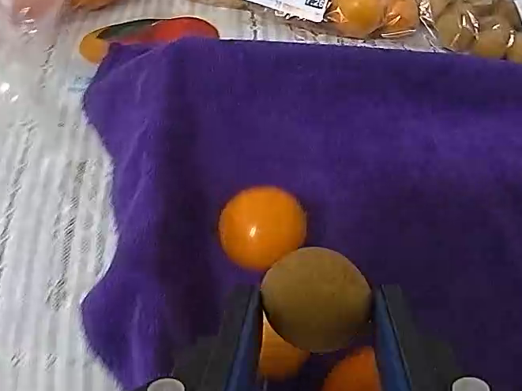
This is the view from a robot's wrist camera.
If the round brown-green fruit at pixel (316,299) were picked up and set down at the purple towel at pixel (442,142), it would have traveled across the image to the right.
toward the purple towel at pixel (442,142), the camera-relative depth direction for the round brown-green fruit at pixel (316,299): farther
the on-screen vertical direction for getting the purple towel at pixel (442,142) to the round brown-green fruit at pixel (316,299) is down
